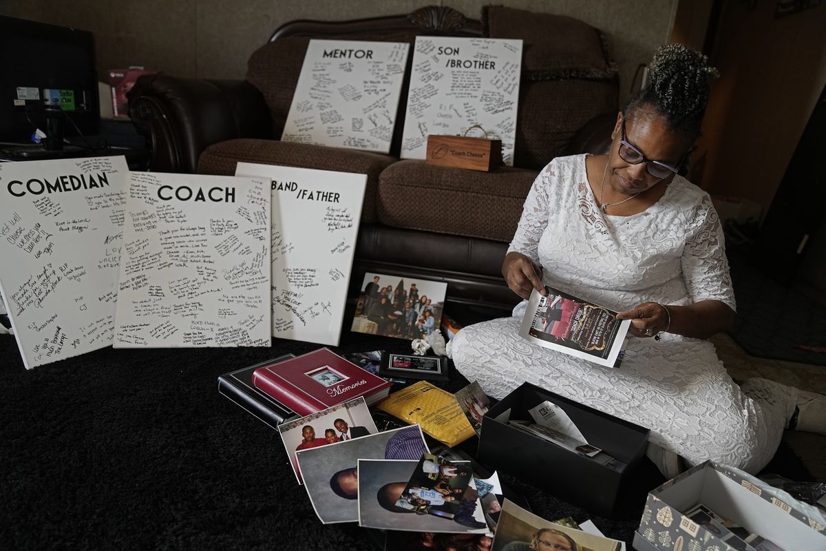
Input: Pick the farther one: the black box near (558, 459) or the sofa cushion near (298, 158). Return JSON.
Output: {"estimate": "sofa cushion"}
Input: How far back from the lens is the scattered photograph near (343, 469)? (in m) Return JSON.
Output: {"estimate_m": 1.44}
Input: How much does the scattered photograph near (343, 469) measure along its longest side? (in m) Return JSON.
Output: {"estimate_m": 0.25}
Input: How long is the black box near (558, 459) physically? (in m) Return JSON.
Output: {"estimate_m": 0.31}
